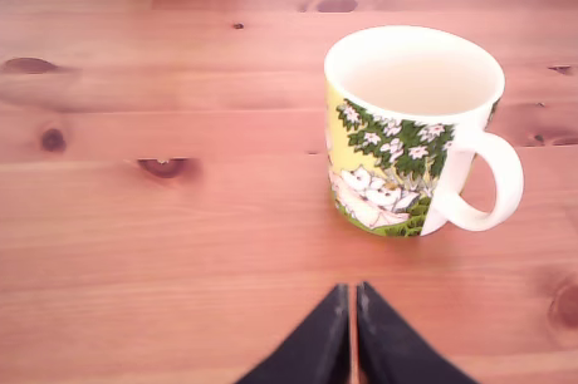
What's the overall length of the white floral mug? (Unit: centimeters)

10.6

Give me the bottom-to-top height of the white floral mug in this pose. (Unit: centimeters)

8.3

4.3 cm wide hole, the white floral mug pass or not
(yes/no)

no

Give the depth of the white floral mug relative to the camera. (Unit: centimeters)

31.2

